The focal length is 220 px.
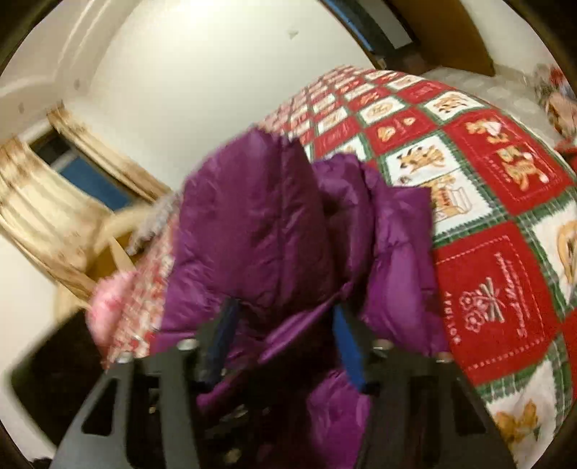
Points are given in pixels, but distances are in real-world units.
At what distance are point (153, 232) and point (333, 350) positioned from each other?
1455mm

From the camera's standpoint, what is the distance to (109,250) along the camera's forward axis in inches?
44.64

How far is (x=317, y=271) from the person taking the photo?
117 millimetres

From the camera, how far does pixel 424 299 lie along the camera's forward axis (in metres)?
0.10

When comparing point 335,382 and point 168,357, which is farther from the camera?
point 335,382

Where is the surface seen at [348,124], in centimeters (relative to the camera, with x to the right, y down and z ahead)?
(10.9, -20.7, 32.2)

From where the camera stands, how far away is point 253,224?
114 millimetres

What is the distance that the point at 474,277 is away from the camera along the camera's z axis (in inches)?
3.68

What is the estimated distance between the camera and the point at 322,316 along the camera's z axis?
0.11 metres

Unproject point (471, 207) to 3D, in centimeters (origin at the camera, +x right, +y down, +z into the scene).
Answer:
(13.2, -2.8, 11.3)

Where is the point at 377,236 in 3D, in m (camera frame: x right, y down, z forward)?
(0.059, -0.007, 0.131)

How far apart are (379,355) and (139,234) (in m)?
1.54

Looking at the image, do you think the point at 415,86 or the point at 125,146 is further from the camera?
the point at 125,146

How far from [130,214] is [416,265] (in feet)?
5.49

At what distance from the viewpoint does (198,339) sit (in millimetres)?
76

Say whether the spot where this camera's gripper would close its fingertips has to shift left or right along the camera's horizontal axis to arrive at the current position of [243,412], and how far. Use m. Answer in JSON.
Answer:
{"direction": "left", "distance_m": 0.021}

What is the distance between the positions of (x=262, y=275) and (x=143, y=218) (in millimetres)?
1600

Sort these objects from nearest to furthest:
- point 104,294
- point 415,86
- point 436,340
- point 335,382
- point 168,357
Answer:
1. point 168,357
2. point 436,340
3. point 335,382
4. point 415,86
5. point 104,294

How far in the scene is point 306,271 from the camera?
115mm

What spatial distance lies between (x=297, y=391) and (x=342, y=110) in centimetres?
46.2

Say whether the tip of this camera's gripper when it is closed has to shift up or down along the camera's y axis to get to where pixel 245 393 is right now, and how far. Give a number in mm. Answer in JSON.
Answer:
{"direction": "down", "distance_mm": 36}

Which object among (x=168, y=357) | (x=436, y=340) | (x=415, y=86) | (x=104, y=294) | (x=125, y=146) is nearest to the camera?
(x=168, y=357)

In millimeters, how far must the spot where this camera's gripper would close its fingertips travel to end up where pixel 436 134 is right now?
228

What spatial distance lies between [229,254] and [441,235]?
13.8 cm

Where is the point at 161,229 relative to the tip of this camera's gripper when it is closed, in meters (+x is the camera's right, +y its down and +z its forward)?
(-0.791, -0.153, 1.153)

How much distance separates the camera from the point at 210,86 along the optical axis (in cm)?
122.5

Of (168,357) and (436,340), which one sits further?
(436,340)
